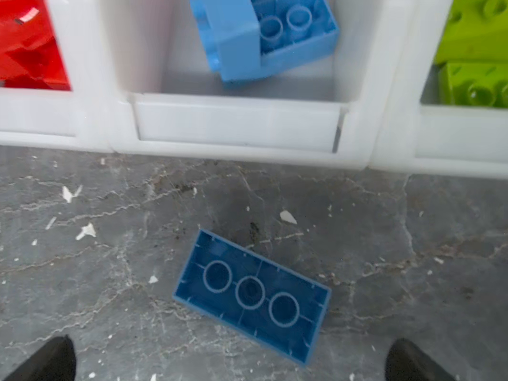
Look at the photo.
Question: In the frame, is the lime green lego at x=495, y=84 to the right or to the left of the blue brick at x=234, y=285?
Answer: Right.

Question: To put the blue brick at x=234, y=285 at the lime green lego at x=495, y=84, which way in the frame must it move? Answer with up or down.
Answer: Up.

